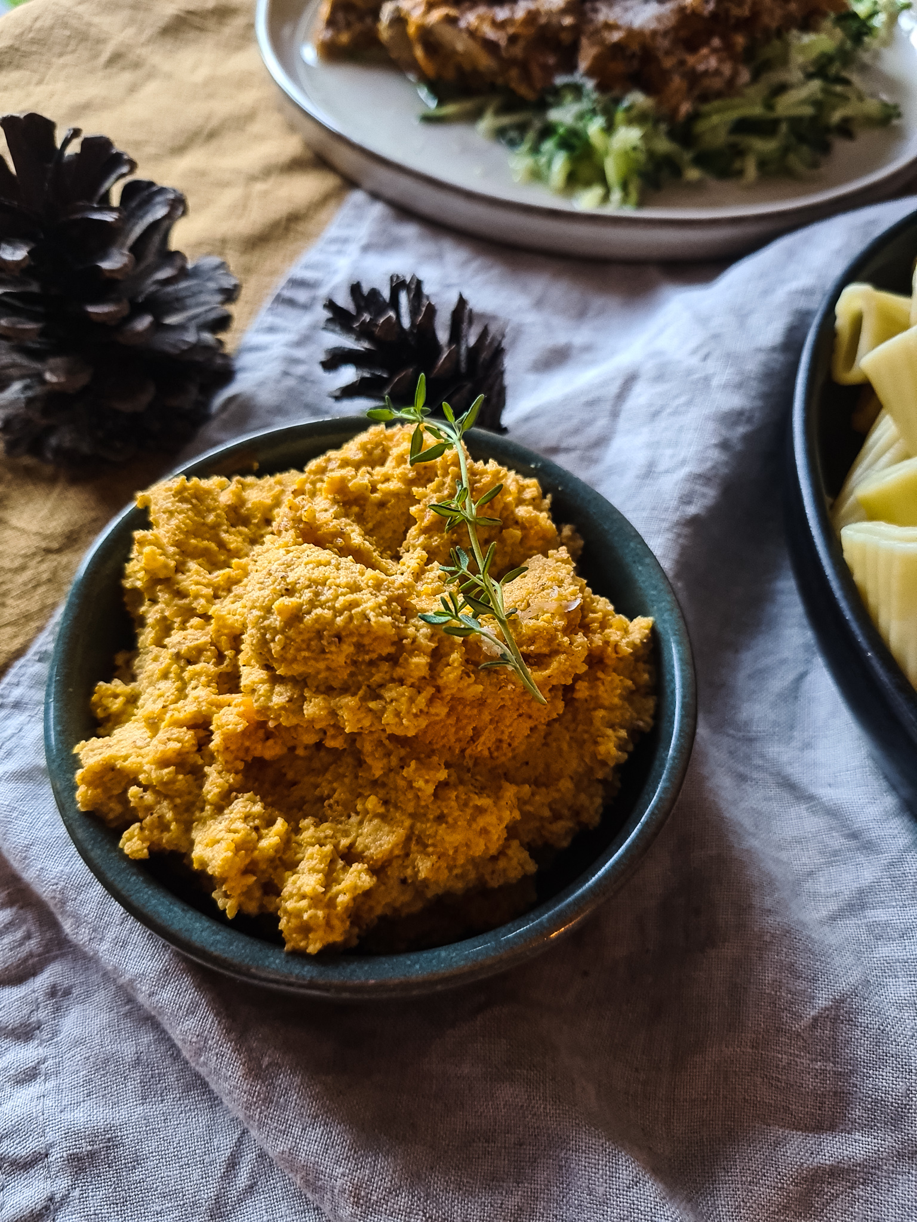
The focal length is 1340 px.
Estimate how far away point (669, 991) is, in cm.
28.2
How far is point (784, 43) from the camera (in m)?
0.440
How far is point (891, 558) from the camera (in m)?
0.272
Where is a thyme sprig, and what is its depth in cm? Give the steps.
Position in the image: (470, 516)
Edges: (421, 374), (538, 701)
Apparent span = sqrt((538 - 421)**2 + (701 - 374)**2) = 347 px
Physical span ~ 6.4 cm
Depth = focal length * physical span / apparent span = 1340 * 6.4 / 347 = 24.7 cm
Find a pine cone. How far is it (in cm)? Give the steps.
Position in the image: (417, 352)
Edges: (326, 308), (505, 389)
Apparent span = sqrt((505 - 326)**2 + (389 - 308)**2) = 196 px
Physical span ~ 4.8 cm
Depth = focal length * physical span / apparent span = 1340 * 4.8 / 196 = 32.8 cm
